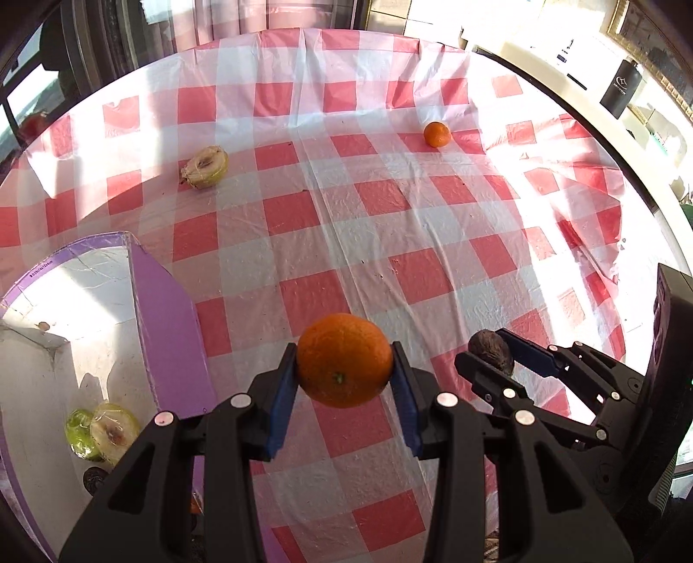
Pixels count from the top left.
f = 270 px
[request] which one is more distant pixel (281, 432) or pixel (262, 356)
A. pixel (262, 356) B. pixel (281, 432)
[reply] A.
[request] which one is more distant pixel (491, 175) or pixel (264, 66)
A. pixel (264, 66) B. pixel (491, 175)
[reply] B.
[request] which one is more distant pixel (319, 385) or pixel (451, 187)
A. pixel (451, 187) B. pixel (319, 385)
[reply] A.
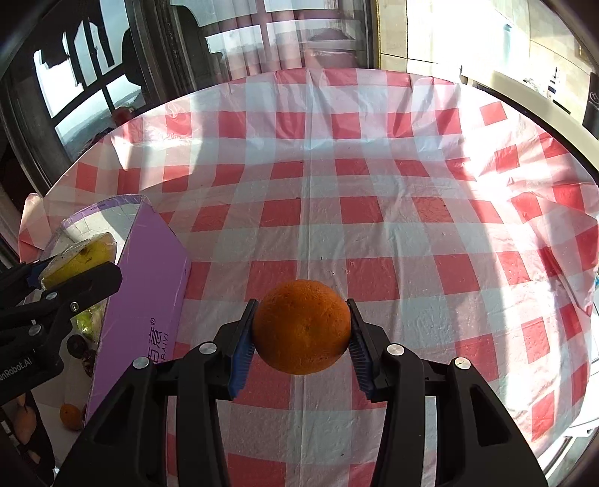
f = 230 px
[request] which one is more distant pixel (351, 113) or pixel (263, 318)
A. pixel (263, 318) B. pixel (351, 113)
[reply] B.
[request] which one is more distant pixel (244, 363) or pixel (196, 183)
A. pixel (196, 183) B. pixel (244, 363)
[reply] A.
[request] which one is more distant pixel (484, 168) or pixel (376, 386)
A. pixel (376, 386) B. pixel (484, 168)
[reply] B.
